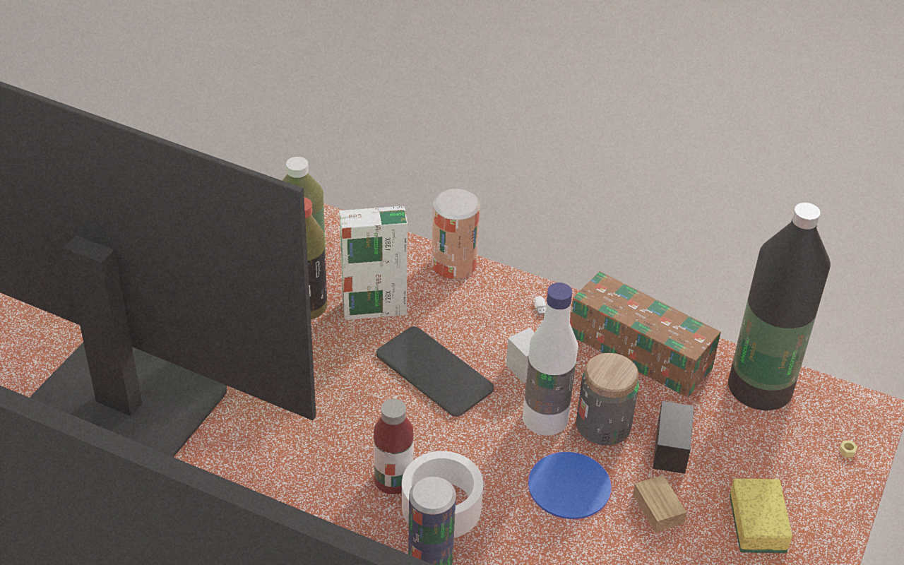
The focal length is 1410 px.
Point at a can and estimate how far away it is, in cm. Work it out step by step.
Pixel: (455, 234)
Edges: (453, 279), (457, 189)
Size in pixels = sqrt((457 - 453)^2 + (279 - 189)^2) = 90 px
Actual size ≈ 13.3 cm
Distance = focal length * actual size / size in pixels = 1410 * 13.3 / 90 = 208.4 cm
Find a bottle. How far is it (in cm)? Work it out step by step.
Pixel: (551, 366)
Edges: (528, 356), (575, 361)
Size in pixels = sqrt((575 - 528)^2 + (361 - 356)^2) = 47 px
Actual size ≈ 5.9 cm
Distance = focal length * actual size / size in pixels = 1410 * 5.9 / 47 = 177.0 cm
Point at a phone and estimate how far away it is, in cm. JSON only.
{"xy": [435, 371], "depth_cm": 189.2}
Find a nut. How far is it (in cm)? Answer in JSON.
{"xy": [849, 445], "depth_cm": 182.3}
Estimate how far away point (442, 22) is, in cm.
364.2
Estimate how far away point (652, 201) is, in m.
3.143
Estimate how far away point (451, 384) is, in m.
1.876
